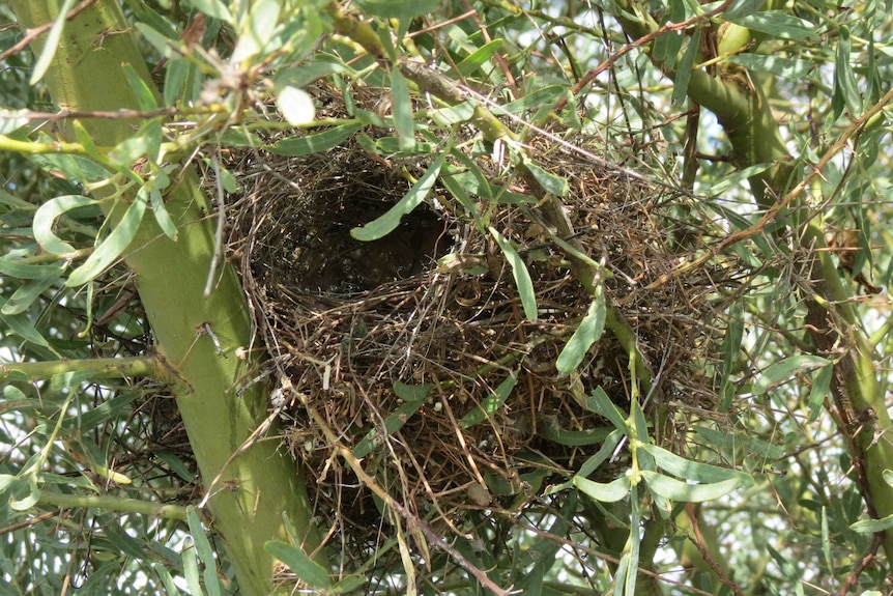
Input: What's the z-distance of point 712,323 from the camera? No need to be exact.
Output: roughly 71 centimetres
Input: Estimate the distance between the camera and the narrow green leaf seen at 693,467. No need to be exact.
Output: roughly 57 centimetres
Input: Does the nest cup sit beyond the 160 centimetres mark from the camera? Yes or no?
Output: no
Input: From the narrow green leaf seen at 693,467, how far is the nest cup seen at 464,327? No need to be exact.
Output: roughly 14 centimetres
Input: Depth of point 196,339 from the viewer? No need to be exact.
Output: roughly 64 centimetres
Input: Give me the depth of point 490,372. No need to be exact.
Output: roughly 67 centimetres
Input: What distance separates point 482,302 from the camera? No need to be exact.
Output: roughly 67 centimetres
